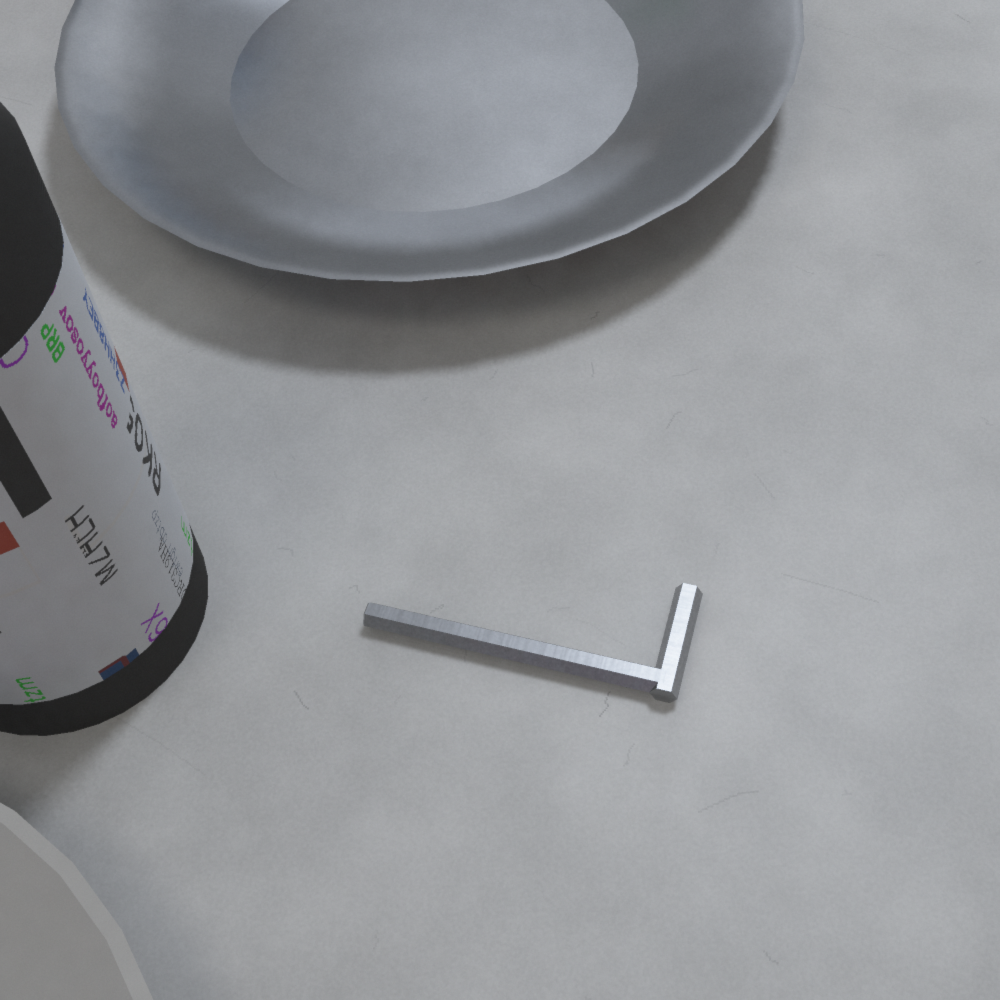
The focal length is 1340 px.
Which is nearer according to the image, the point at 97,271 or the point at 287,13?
the point at 97,271

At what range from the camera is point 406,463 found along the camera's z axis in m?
0.325

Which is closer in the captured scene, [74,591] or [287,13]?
[74,591]

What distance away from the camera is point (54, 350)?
22.1cm

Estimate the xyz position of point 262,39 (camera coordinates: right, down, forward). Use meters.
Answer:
(-0.074, -0.144, 0.420)

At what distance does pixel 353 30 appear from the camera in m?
0.420

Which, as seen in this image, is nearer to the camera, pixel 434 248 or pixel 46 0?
pixel 434 248

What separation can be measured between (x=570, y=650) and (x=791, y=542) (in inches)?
2.33

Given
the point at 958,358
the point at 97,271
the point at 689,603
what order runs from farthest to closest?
1. the point at 97,271
2. the point at 958,358
3. the point at 689,603

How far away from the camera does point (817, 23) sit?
416mm

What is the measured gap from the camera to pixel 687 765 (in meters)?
0.276

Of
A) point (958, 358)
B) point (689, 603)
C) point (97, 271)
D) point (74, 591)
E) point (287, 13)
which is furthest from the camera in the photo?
point (287, 13)

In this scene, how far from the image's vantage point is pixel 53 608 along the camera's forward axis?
25.4 centimetres

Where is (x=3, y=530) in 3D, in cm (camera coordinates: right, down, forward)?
(-8.6, 0.5, 23.2)

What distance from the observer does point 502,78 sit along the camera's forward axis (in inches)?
15.83

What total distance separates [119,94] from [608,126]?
14.1 centimetres

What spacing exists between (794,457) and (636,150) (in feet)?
0.351

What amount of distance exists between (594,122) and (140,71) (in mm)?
135

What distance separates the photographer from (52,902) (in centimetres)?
24.3

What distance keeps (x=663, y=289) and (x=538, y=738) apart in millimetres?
133

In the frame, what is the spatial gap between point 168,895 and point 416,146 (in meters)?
0.220

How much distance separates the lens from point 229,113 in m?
0.399

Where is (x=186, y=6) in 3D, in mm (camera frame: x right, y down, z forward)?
(-98, -154, 418)
